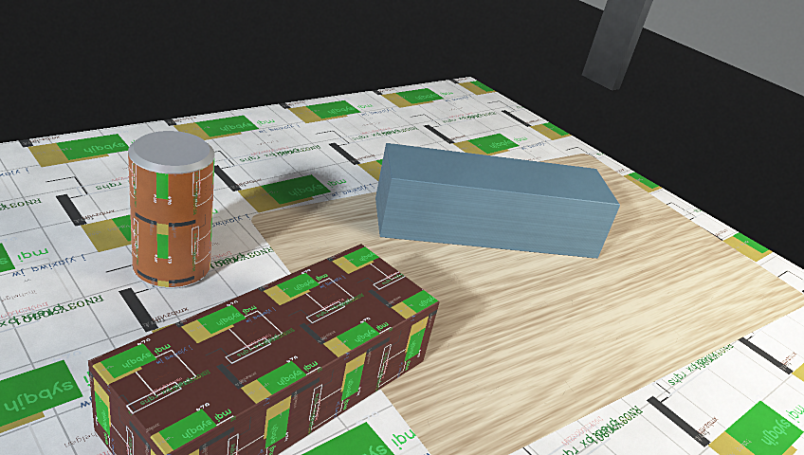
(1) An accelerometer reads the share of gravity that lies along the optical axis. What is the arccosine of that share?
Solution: 57°
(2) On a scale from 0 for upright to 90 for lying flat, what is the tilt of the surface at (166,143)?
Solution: 90°
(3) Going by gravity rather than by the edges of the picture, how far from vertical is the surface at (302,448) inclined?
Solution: 90°
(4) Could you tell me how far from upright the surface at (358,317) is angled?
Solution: 90°
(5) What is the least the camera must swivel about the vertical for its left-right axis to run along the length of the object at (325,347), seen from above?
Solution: 46°
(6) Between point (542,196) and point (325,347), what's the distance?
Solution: 32.5 cm
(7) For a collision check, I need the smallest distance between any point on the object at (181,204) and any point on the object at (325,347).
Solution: 9.3 cm
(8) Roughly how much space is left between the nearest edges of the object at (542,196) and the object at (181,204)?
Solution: 17.6 cm
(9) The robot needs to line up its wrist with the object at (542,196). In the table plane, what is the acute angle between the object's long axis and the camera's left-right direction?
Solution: 5°
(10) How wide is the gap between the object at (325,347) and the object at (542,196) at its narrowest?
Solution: 11.4 cm
